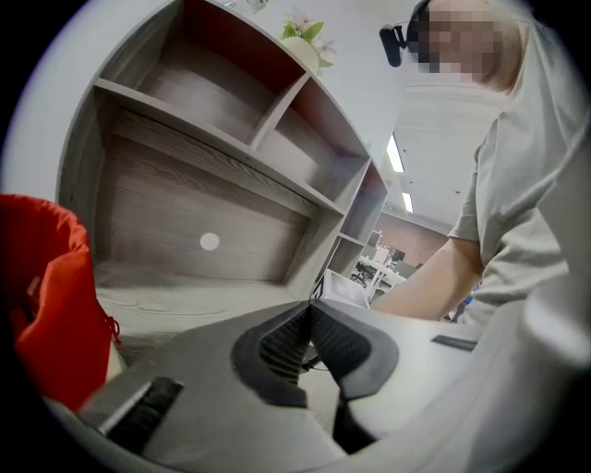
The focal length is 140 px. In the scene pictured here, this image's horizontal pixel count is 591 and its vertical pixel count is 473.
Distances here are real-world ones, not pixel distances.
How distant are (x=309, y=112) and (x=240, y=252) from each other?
1.479ft

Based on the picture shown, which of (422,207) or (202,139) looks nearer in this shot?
(202,139)

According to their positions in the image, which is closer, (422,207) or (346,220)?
(346,220)

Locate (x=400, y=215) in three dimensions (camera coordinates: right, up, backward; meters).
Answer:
(3.470, 0.634, -4.277)

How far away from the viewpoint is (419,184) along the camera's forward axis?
2.56 meters

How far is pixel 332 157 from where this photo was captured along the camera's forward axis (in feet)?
1.55

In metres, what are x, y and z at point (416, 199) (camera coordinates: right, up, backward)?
(3.212, 0.974, -3.203)

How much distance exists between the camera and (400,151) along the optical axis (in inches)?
80.07

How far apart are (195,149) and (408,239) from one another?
5511 mm

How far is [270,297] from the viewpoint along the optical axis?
42.7 centimetres

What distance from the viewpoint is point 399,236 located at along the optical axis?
168.54 inches

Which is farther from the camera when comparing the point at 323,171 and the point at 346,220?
the point at 346,220

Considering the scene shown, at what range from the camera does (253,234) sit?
405 millimetres

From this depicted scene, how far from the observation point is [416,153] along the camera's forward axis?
185.3 centimetres

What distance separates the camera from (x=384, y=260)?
7.657 ft

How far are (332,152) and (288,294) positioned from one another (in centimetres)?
55.1

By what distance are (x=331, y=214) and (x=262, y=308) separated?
0.36 metres
